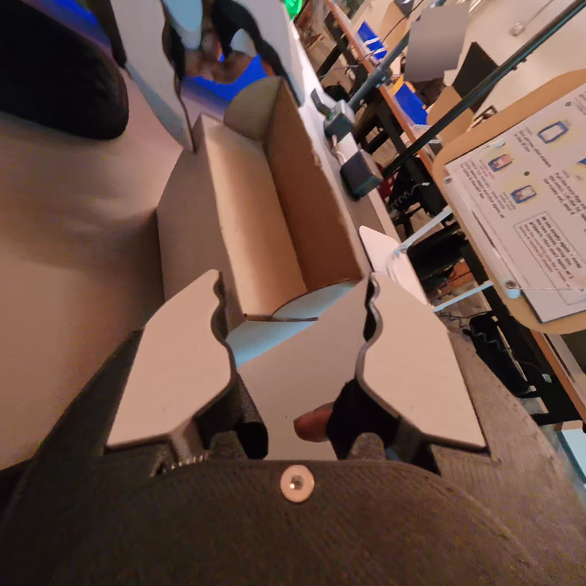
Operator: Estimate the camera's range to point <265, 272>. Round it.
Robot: 16 cm
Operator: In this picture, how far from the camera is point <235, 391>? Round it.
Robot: 7 cm
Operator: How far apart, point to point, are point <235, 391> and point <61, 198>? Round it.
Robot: 23 cm
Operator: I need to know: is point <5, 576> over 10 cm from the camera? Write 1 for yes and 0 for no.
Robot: 0
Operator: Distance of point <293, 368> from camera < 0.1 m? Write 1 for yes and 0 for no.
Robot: 0
